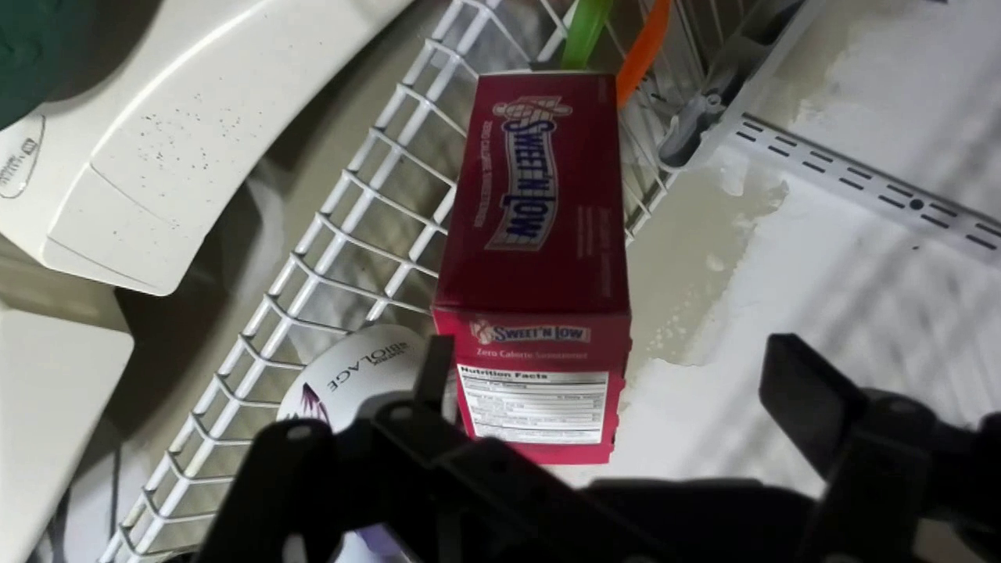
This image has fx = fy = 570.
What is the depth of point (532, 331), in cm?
19.0
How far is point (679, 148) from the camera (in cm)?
44.1
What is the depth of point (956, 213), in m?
0.43
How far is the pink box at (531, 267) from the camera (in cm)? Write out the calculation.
Actual size: about 6.4 cm
Endpoints: (440, 267), (626, 267)
Size in the image = 626 - 440 = 186 px
Distance = focal length * actual size / size in the image = 570 * 6.4 / 186 = 19.6 cm
